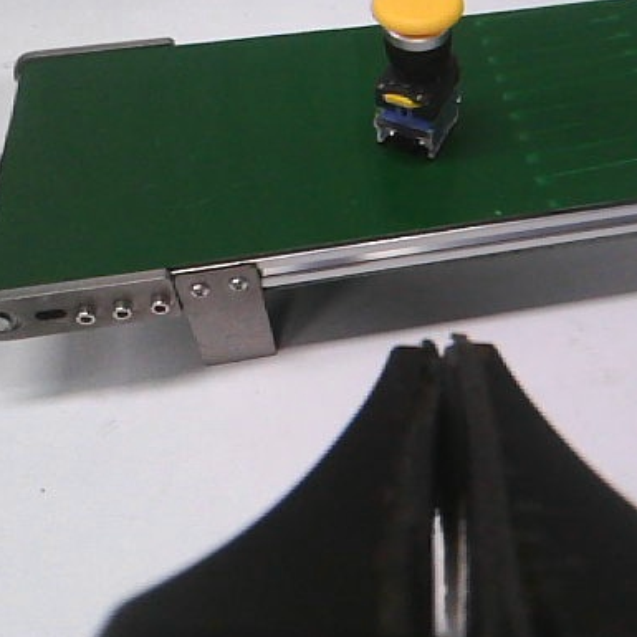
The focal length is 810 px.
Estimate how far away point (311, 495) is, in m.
0.08
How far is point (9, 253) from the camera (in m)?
0.33
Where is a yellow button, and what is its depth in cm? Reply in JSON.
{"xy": [419, 4], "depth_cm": 32.7}
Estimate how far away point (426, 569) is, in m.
0.07
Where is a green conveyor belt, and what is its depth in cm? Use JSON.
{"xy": [151, 158], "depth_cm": 37.2}
